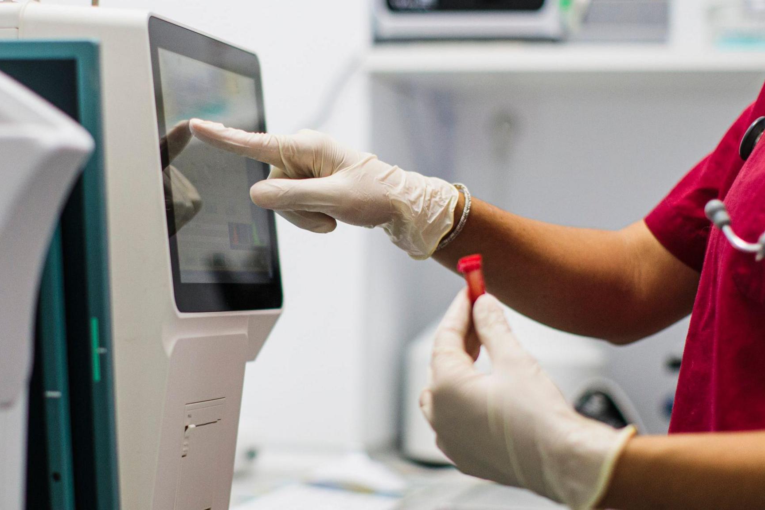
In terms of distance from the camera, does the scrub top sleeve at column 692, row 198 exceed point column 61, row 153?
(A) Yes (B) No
A

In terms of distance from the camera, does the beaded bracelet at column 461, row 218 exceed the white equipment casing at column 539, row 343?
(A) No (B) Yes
A

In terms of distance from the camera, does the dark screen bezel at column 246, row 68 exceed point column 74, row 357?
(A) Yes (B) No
A

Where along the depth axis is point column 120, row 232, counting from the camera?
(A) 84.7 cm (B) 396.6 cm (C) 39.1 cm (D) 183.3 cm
A

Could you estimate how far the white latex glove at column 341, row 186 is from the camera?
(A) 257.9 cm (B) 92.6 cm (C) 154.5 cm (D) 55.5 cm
B

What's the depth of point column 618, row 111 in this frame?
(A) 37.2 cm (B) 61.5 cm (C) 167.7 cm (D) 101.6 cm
C

